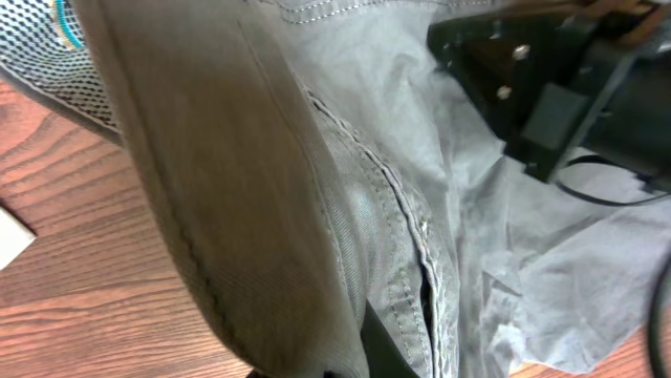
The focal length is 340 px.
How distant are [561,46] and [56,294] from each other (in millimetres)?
316

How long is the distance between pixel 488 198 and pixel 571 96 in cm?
11.9

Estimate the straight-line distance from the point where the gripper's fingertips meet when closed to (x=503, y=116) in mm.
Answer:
140

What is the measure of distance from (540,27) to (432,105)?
0.254ft

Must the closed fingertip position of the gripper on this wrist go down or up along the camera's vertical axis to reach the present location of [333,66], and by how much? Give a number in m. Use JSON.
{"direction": "up", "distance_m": 0.104}

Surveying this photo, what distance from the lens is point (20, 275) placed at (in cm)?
21.2

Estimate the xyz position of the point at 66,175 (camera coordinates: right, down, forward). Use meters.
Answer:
(-0.163, -0.009, 0.203)

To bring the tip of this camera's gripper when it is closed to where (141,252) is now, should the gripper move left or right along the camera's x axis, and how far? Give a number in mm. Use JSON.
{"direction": "left", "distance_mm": 128}

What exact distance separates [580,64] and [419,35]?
9.6 centimetres

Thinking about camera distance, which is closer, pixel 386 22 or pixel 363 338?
pixel 363 338

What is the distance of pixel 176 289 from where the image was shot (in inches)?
9.23

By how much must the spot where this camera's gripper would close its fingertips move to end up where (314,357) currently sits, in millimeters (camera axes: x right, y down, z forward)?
(-4, 0, -27)

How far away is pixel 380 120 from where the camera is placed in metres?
0.21

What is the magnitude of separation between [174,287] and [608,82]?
0.861 feet

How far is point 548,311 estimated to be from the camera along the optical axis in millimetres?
281

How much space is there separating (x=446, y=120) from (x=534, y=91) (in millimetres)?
68

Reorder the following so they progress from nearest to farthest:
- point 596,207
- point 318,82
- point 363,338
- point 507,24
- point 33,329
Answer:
1. point 363,338
2. point 507,24
3. point 318,82
4. point 33,329
5. point 596,207

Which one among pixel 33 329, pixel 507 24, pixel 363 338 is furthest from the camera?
pixel 33 329

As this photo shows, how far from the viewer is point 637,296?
29.2cm

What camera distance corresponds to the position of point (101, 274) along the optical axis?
22.2cm

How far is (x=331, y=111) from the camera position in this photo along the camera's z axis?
7.58 inches

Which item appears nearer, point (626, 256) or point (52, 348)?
point (52, 348)

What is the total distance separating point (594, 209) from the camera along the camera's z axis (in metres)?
0.27

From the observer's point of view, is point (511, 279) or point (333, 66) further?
point (511, 279)

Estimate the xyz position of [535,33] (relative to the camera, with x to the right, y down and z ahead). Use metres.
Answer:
(0.089, -0.070, 0.151)

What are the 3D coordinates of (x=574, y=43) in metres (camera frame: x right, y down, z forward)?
(0.097, -0.060, 0.138)

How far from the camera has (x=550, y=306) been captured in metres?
0.28
